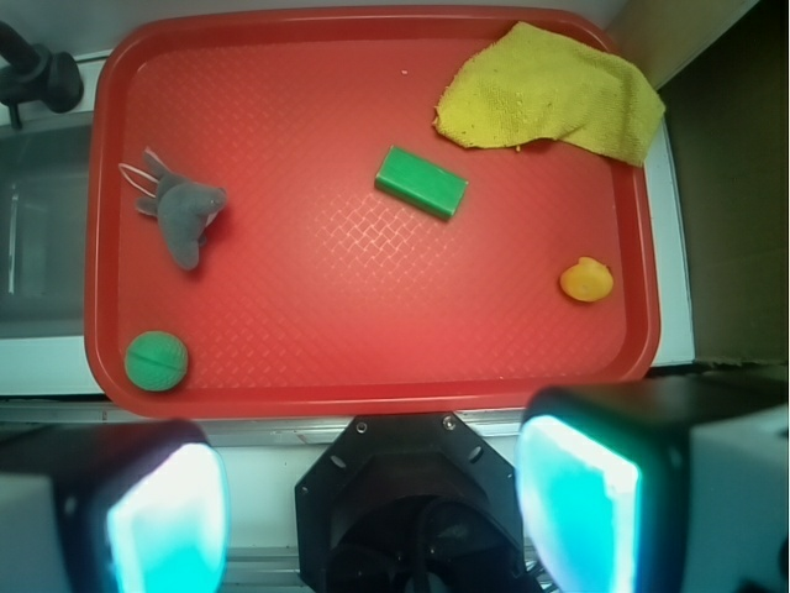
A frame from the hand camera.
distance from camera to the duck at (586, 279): 283 millimetres
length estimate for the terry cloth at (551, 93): 158 millimetres
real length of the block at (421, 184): 63 millimetres
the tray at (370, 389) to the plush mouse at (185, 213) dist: 173 millimetres
